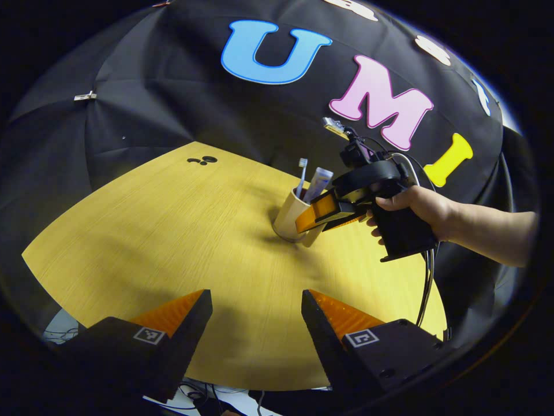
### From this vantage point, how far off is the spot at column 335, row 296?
11.7 inches.

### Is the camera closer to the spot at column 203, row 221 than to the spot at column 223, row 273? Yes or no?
No.

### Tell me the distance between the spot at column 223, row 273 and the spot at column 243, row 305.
2.5 inches.

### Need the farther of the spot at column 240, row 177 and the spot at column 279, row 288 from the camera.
The spot at column 240, row 177.

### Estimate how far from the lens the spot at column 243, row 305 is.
8.7 inches.

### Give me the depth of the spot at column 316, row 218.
10.7 inches.

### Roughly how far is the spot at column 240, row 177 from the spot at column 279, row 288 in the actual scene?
15.3 inches.

